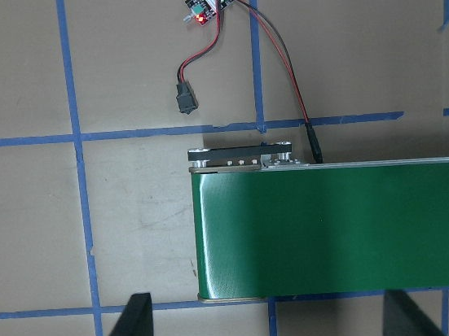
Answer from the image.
The circuit board at (201, 4) lies roughly 402 mm from the fingertips.
